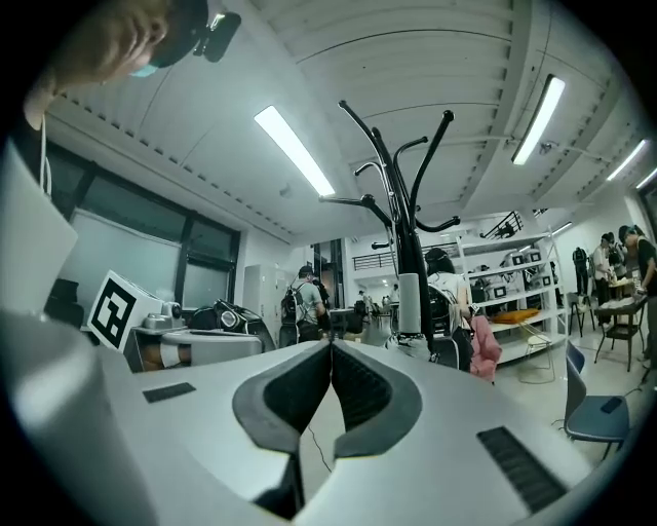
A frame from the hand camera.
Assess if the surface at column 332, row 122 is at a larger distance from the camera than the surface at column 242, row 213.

no

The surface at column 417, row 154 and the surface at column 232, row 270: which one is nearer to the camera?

The surface at column 417, row 154, it seems.

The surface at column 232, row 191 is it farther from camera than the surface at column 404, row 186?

yes

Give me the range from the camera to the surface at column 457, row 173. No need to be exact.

I'd estimate 1.7 metres.

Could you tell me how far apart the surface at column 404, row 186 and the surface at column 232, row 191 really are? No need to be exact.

About 2.6 metres.

